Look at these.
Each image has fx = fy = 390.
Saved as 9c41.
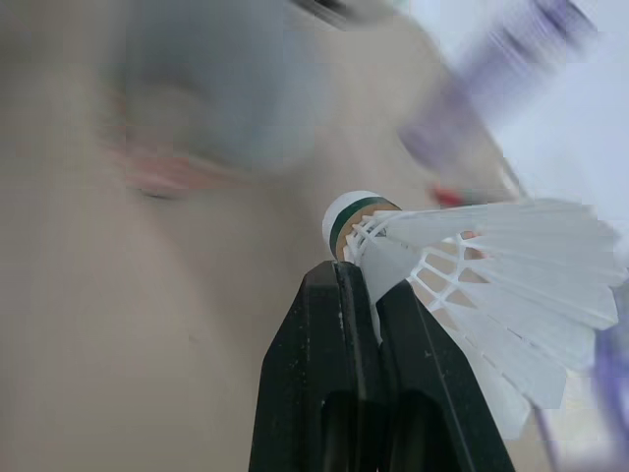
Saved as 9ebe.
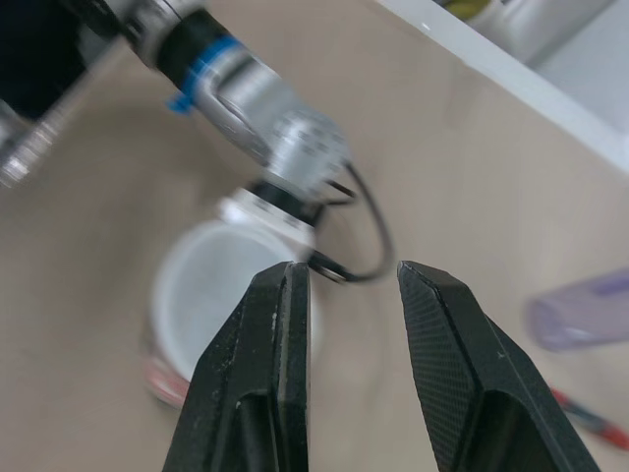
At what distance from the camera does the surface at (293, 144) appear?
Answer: ~27.5 centimeters
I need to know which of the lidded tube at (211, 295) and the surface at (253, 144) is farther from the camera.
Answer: the surface at (253, 144)
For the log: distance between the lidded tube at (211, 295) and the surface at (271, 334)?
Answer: ~9.4 centimeters
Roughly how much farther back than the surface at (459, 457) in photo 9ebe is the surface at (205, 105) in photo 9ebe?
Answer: ~21.3 centimeters
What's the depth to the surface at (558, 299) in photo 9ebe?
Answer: ~41.2 centimeters
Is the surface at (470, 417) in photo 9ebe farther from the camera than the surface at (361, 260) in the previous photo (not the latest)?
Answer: no
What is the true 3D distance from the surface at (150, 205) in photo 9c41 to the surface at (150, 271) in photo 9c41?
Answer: ~4.2 centimeters
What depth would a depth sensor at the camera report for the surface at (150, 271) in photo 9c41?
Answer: ~21.2 centimeters
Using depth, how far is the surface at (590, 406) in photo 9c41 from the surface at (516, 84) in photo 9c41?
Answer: ~29.9 centimeters
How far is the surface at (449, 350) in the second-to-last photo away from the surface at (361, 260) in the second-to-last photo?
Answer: ~2.8 centimeters
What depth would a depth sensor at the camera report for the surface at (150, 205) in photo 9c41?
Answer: ~23.1 centimeters
